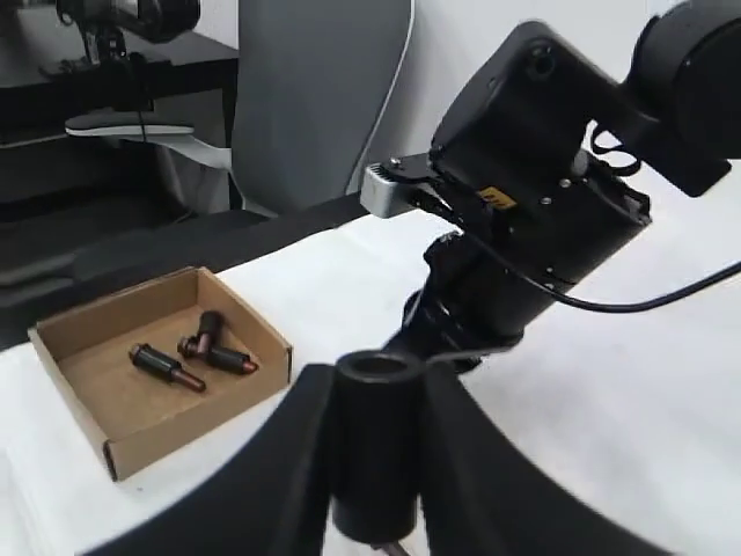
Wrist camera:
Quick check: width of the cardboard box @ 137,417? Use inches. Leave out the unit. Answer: 6.0
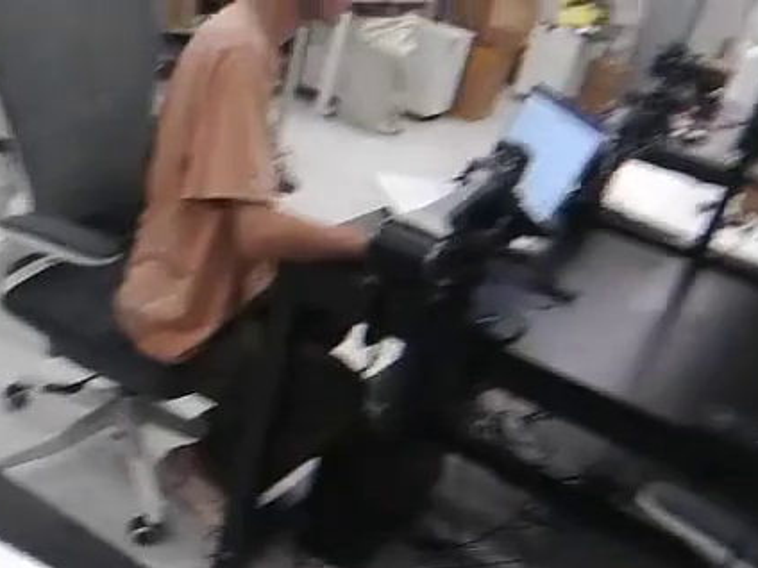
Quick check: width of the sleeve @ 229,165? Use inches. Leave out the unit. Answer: 4.8
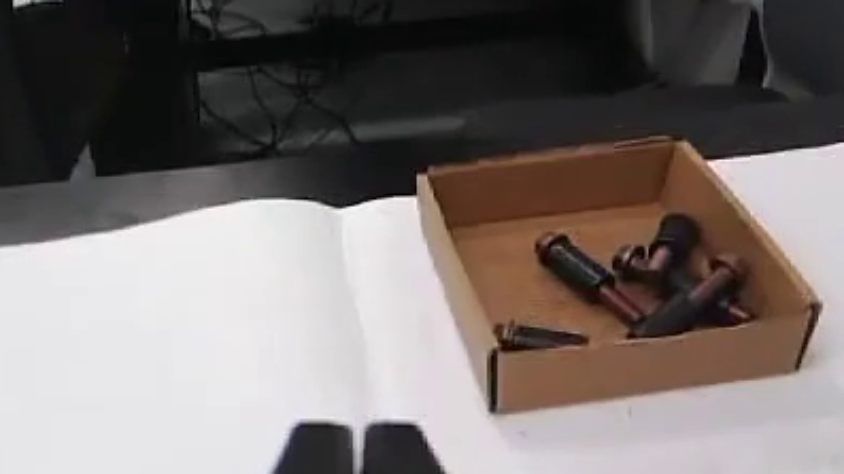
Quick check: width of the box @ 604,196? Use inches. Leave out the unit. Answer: 6.2
